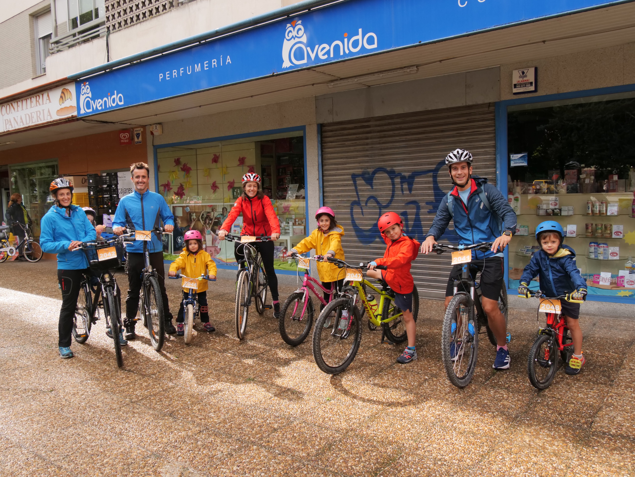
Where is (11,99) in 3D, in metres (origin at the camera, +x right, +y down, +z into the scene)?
(-6.90, -3.12, 10.74)

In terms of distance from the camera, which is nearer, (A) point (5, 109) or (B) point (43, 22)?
(A) point (5, 109)

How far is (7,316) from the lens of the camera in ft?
22.4

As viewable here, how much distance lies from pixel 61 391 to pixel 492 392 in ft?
11.9

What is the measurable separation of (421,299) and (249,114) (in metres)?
4.57

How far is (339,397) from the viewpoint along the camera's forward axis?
382 cm

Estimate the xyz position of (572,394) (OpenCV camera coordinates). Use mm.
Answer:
(1977, 1205, 3688)

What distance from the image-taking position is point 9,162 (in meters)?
15.3

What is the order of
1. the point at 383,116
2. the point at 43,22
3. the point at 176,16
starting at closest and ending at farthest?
the point at 383,116 < the point at 176,16 < the point at 43,22

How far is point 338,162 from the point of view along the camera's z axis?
7773mm

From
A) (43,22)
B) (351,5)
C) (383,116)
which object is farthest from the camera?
(43,22)

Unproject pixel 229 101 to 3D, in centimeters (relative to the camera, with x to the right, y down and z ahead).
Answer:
(-151, -233, 812)

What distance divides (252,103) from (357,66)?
2843mm

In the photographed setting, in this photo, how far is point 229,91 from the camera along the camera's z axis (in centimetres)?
732

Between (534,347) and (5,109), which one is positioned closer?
(534,347)

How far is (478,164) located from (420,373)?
3.40 metres

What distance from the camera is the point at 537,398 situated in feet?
11.9

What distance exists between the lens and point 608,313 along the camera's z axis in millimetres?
5715

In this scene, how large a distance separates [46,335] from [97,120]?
5.36 m

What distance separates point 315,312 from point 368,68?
3.28m

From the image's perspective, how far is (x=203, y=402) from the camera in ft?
12.4

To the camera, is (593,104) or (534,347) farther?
(593,104)

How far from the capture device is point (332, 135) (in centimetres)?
780
